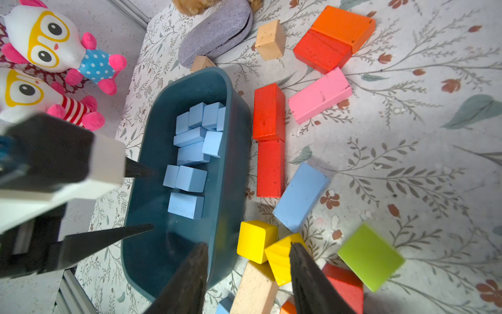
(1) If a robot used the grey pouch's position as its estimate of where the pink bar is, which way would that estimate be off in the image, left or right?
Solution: Left
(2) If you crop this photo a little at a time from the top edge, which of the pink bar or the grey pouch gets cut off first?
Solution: The grey pouch
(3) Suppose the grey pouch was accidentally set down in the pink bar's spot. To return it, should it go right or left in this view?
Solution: Left
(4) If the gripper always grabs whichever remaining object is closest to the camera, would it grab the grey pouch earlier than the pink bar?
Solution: No
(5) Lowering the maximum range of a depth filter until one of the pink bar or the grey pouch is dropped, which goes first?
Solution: The grey pouch
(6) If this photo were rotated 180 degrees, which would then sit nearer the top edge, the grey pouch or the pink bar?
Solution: The pink bar
